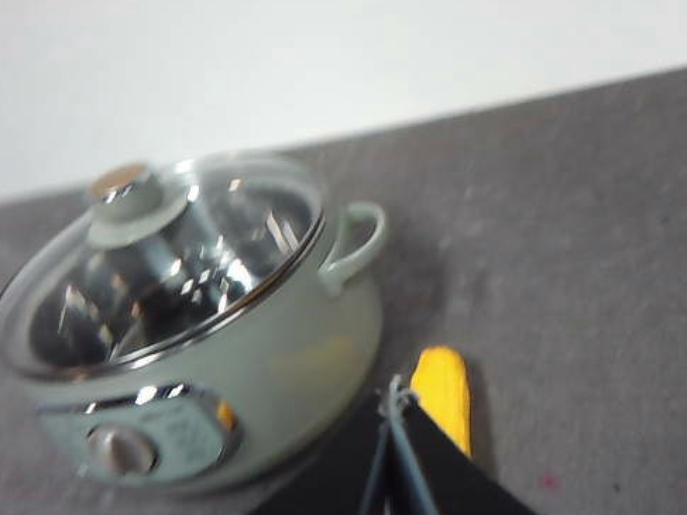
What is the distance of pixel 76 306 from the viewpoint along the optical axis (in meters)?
0.491

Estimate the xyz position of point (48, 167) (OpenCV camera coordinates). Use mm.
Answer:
(-439, -134, 1004)

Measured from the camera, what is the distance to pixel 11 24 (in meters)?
0.861

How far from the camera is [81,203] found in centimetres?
94.1

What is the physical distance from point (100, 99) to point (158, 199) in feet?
1.834

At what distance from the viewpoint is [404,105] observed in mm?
798

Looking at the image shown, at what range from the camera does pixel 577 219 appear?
53.8 cm

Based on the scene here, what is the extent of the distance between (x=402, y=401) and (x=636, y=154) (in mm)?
548

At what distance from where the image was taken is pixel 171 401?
360mm

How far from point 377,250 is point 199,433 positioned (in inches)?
5.93

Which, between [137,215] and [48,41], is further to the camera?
[48,41]

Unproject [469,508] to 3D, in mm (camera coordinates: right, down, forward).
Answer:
(16, 33, 82)

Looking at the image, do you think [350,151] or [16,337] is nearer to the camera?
[16,337]

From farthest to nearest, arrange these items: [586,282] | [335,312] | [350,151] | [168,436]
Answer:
[350,151], [586,282], [335,312], [168,436]

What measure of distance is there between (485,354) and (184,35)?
576mm

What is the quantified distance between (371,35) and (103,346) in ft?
1.524

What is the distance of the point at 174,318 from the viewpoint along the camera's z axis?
0.535 m

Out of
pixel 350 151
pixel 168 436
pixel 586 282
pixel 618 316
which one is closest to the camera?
pixel 168 436

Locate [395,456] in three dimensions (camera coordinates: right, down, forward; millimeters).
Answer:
(9, 34, 107)

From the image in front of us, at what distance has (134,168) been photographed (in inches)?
16.70

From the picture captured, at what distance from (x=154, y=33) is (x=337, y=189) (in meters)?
0.312

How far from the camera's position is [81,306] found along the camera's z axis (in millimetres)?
494

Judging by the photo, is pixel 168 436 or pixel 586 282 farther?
pixel 586 282
